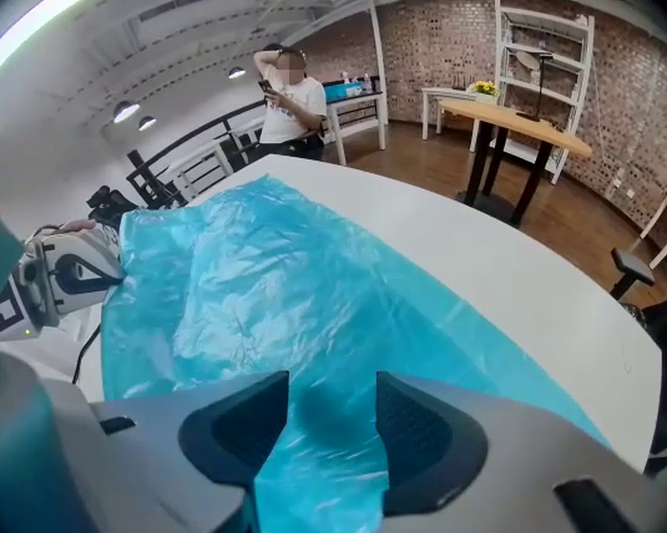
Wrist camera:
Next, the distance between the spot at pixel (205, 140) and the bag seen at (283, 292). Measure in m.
I get 3.138 m.
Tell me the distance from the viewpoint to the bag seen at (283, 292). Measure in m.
0.163 m, roughly.
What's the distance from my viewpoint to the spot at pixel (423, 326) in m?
Its depth is about 0.119 m.
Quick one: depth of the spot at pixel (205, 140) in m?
Maybe 2.067 m.
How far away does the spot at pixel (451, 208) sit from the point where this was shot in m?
Depth: 0.190 m.
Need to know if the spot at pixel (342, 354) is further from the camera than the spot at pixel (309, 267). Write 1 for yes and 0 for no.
0
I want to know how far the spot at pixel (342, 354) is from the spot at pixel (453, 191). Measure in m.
It's about 1.894 m.
